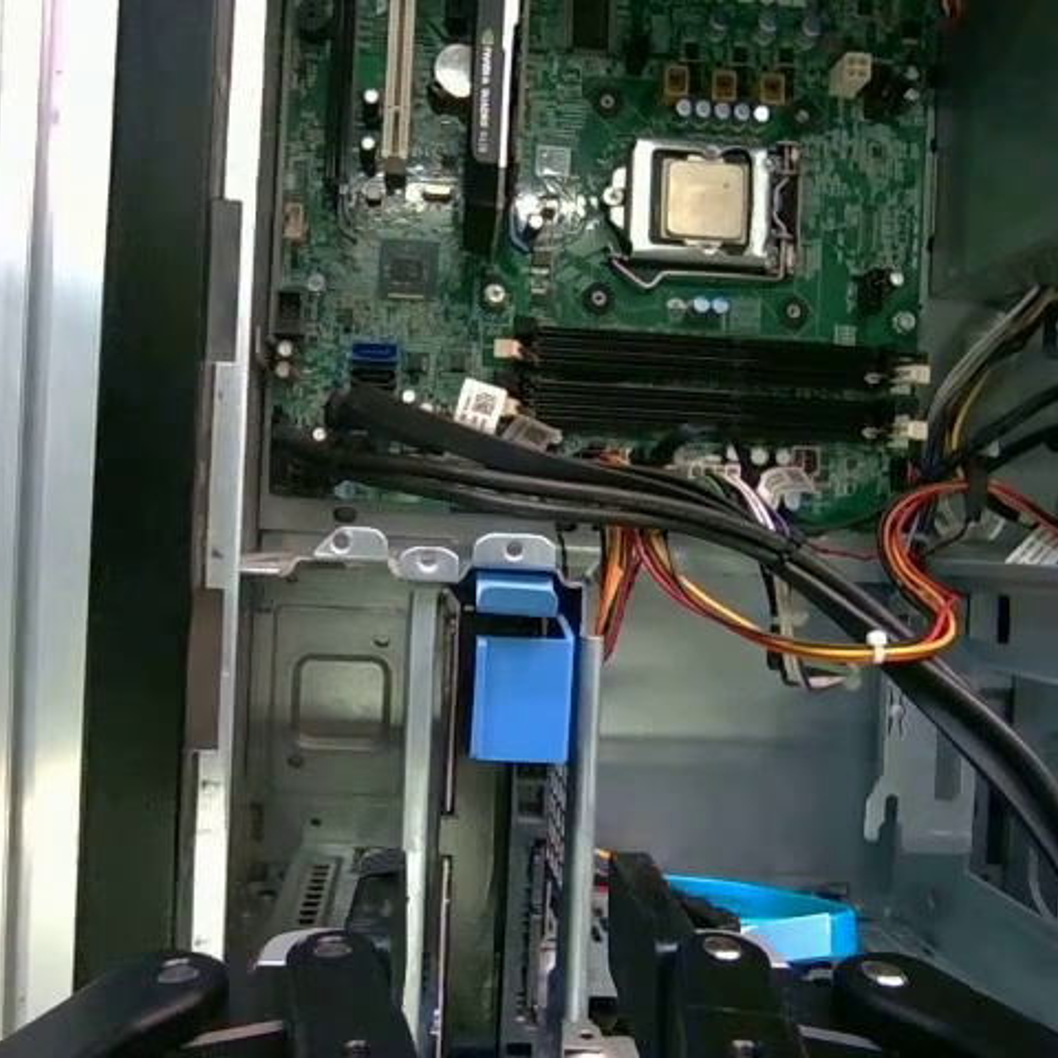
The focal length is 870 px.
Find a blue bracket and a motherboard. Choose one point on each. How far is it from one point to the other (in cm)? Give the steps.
Blue bracket: at (525, 673), depth ≈ 18.3 cm
Motherboard: at (583, 225), depth ≈ 32.7 cm
Difference across the image ≈ 15.0 cm
Depth difference = 32.7 - 18.3 = 14.4 cm
Distance = √(difference across the image² + depth difference²) = √(15.0² + 14.4²) = 20.8 cm
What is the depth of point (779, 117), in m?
0.330
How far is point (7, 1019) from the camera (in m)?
0.334
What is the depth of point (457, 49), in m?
0.316
